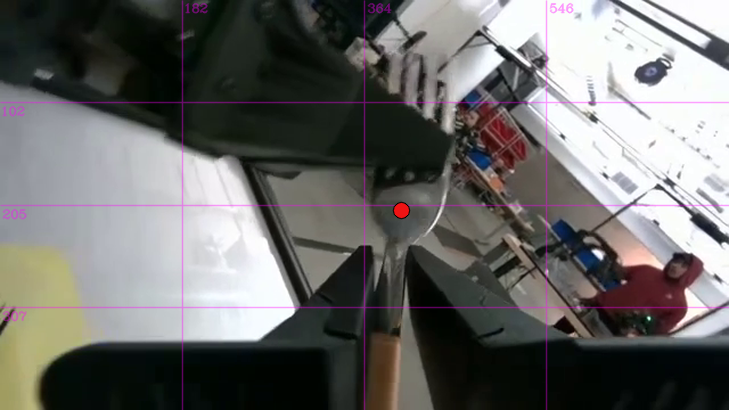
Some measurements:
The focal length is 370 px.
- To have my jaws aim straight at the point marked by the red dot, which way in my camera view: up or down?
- Up
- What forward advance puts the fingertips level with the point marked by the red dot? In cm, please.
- 0.5 cm
